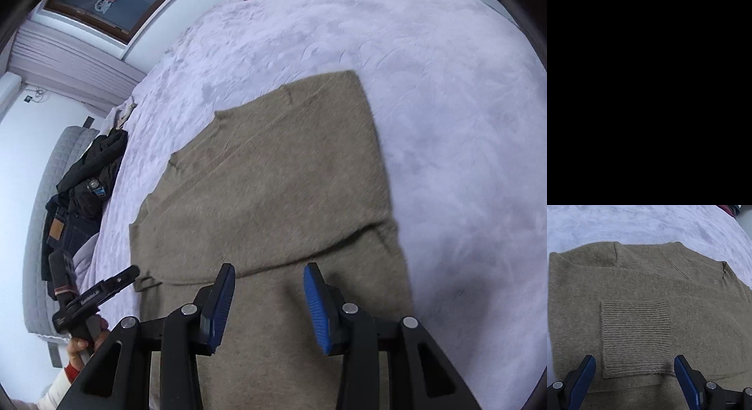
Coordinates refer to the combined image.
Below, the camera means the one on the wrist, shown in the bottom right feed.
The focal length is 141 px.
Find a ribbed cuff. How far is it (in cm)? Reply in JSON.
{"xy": [635, 338], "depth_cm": 14.8}
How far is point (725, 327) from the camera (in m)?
0.20
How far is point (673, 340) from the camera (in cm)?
16.2
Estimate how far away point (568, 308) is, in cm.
13.2
